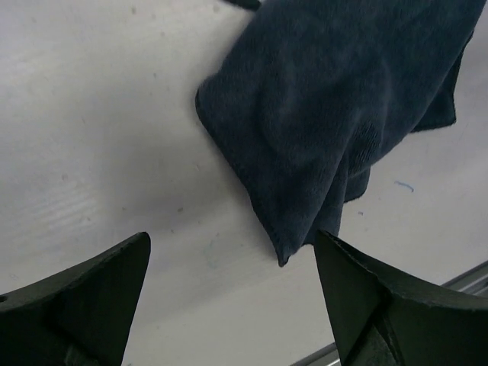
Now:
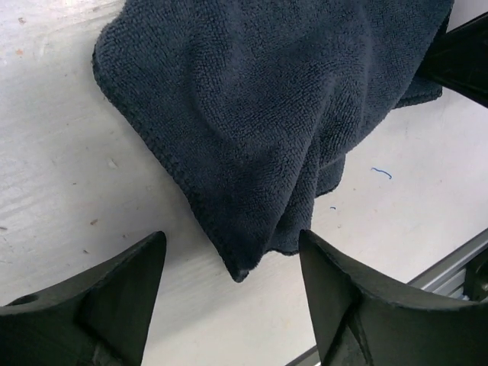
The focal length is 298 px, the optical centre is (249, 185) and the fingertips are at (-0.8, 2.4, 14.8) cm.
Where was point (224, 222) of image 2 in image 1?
[274, 215]
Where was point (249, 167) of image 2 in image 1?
[296, 174]
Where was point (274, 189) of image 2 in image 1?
[313, 191]
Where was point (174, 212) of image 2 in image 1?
[237, 206]
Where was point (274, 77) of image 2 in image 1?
[316, 110]
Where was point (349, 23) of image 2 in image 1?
[373, 70]
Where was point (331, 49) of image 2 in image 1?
[358, 90]
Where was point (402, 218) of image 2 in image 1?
[424, 226]
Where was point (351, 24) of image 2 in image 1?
[374, 71]
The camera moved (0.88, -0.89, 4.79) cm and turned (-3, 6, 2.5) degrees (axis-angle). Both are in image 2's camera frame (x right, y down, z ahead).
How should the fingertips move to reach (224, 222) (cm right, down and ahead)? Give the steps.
Same point in image 1: (274, 215)
Lens distortion: small
Without the rotation = (274, 215) rotated by (3, -6, -2.5) degrees = (244, 199)
Parallax in y = 199 - 222 = -23 px
Pixels from centre = 199 - 185 = 14 px
Depth = (focal length * move down - pixels from centre * move ahead) / parallax = (298 * (-0.89) - 14 * 4.79) / (-23) = (-265.22 - 67.06) / (-23) = -332.28 / (-23) = 14.4 cm
Right of the camera = (x - centre x) * depth / focal length = (224 - 249) * 14.4 / 298 = -1.2 cm
Down from the camera = (y - centre y) * depth / focal length = (222 - 185) * 14.4 / 298 = 1.8 cm
Offset = (right, down, depth) - fingertips = (-1.2, 1.8, 14.4) - (-0.8, 2.4, 14.8) = (-0.4, -0.6, -0.4) cm
Would the fingertips close on that exact spot? yes
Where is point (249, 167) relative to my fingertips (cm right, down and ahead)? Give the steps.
Same point in image 1: (296, 174)
Lens distortion: small
Without the rotation = (296, 174) rotated by (3, -6, -2.5) degrees = (264, 157)
Parallax in x = 264 - 249 = 15 px
Pixels from centre = 264 - 249 = 15 px
Depth = (focal length * move right - pixels from centre * move ahead) / parallax = (298 * 0.88 - 15 * 4.79) / 15 = (262.24 - 71.85) / 15 = 190.39 / 15 = 12.7 cm
Right of the camera = (x - centre x) * depth / focal length = (249 - 249) * 12.7 / 298 = 0.0 cm
Down from the camera = (y - centre y) * depth / focal length = (167 - 185) * 12.7 / 298 = -0.8 cm
Offset = (right, down, depth) - fingertips = (0.0, -0.8, 12.7) - (-0.8, 2.4, 14.8) = (0.8, -3.2, -2.1) cm
Would the fingertips close on that exact spot? no
